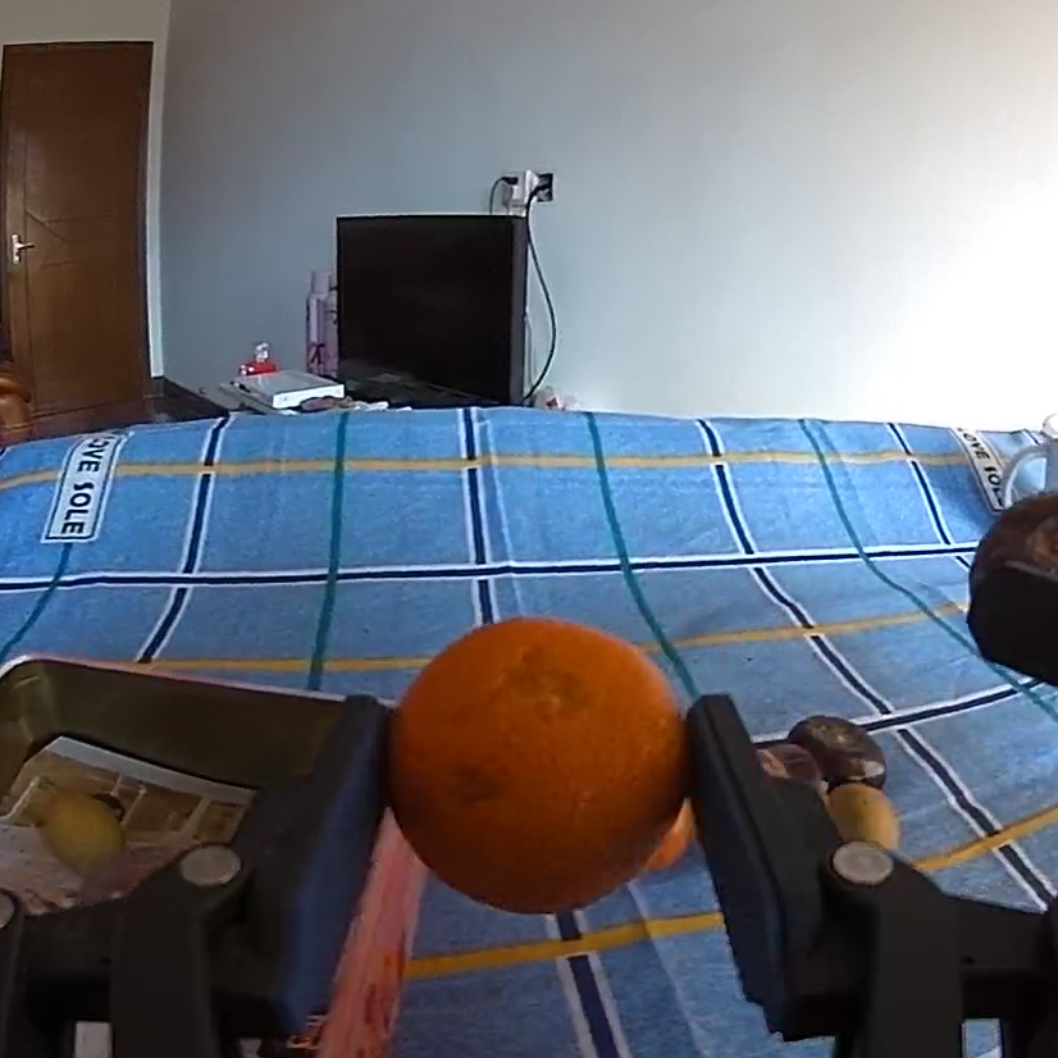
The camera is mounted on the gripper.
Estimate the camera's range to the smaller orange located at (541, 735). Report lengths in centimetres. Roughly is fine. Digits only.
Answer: 10
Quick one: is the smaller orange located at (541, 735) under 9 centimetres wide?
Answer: yes
